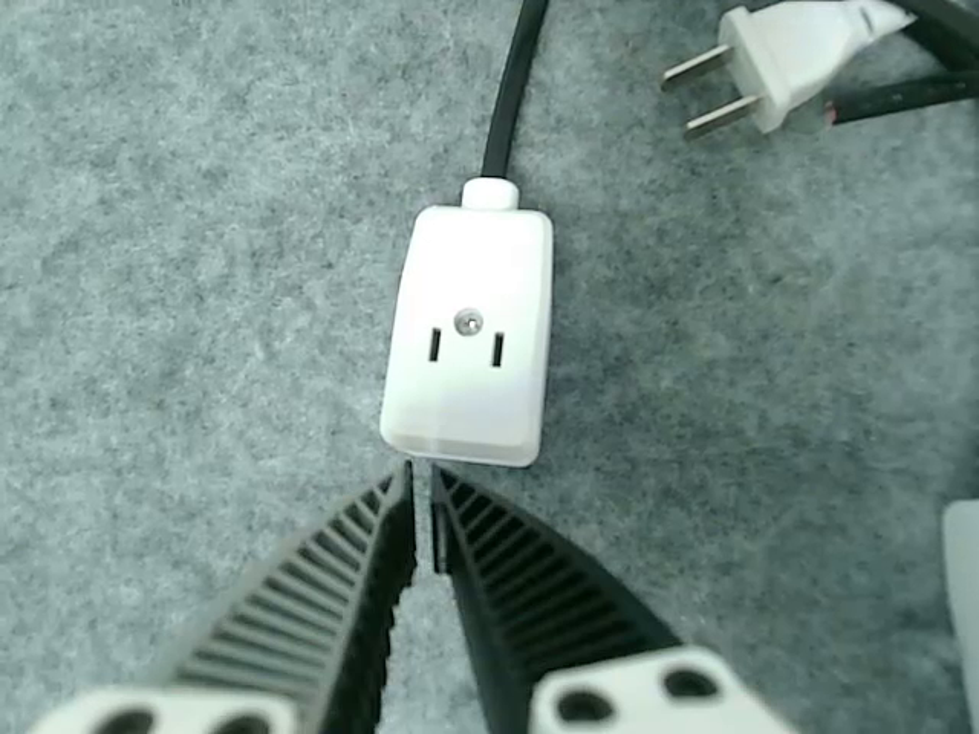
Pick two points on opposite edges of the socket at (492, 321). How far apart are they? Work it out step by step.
Actual span ≈ 3.0 cm
Edges: (396, 311), (550, 328)
Span in pixels = √((550 - 396)² + (328 - 311)²) = 155 px
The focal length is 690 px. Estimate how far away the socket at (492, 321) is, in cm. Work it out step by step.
Distance from the camera = focal length · actual span / span in pixels = 690 · 3.0 / 155 = 13.4 cm
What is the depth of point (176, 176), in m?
0.164
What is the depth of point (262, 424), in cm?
15.6
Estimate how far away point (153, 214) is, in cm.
16.3
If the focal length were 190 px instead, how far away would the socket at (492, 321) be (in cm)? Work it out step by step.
Distance from the camera = focal length · actual span / span in pixels = 190 · 3.0 / 155 = 3.7 cm
